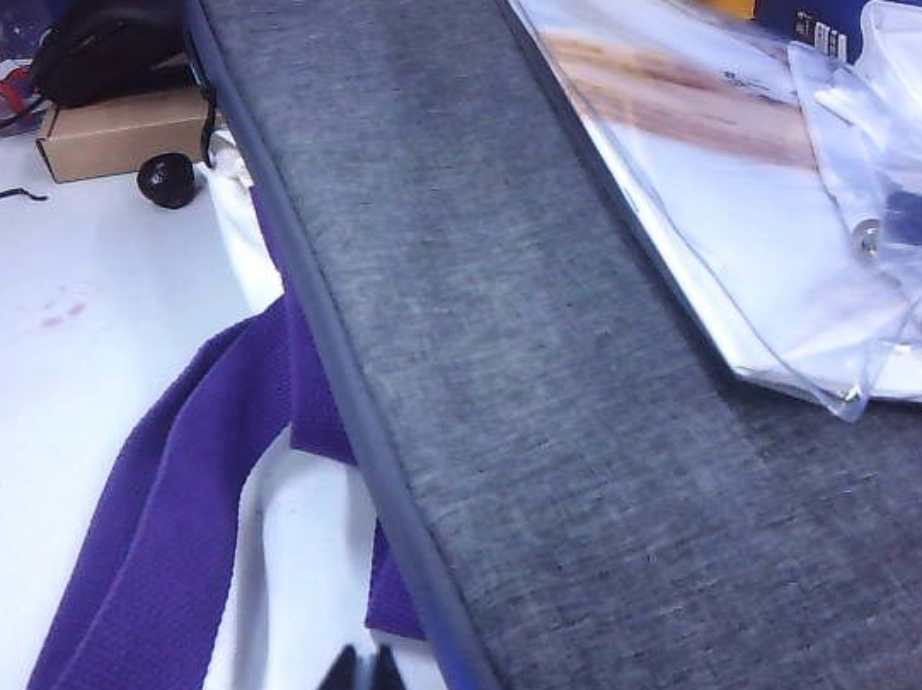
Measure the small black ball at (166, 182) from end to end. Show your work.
True size ~ 2.8 cm
Edge pixels: (166, 154), (166, 207)
Size in the image = 207 - 154 = 53 px
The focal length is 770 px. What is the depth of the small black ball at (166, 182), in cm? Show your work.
Depth = focal length * true size / size in the image = 770 * 2.8 / 53 = 40.7 cm
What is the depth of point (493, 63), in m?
0.296
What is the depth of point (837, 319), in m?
0.162
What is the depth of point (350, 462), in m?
0.220
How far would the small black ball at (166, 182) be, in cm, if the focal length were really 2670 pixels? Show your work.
Depth = focal length * true size / size in the image = 2670 * 2.8 / 53 = 141.1 cm
